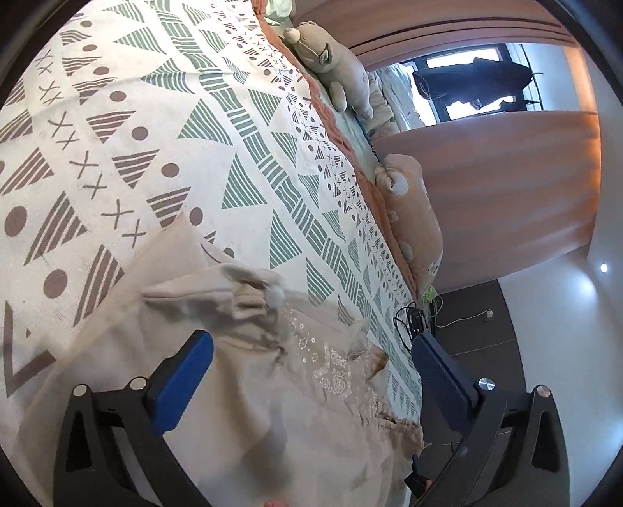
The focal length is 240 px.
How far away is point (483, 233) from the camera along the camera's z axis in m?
1.399

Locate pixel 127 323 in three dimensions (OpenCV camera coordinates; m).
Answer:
(-0.094, 0.030, 0.095)

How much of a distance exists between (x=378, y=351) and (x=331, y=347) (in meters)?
0.192

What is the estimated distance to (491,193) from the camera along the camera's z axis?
1.192 m

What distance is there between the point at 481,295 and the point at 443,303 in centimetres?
36.5

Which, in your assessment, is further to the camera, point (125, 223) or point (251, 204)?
point (251, 204)

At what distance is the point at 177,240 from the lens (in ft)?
0.458

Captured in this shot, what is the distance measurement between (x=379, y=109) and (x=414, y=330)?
1.173m

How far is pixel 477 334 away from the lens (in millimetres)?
1475

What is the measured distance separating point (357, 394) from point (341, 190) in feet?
1.315

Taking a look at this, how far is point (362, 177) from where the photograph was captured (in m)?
0.734

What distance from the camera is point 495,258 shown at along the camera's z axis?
59.05 inches

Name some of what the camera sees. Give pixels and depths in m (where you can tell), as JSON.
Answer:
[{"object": "beige garment", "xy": [241, 382], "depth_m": 0.149}, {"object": "small white button", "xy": [275, 298]}]

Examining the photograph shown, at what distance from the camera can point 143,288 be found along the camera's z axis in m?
0.110

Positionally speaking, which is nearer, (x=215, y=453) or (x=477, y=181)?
(x=215, y=453)

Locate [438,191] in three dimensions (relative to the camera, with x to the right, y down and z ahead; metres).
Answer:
(0.811, -0.459, 1.305)

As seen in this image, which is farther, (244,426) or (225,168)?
(225,168)

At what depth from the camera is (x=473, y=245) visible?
58.51 inches
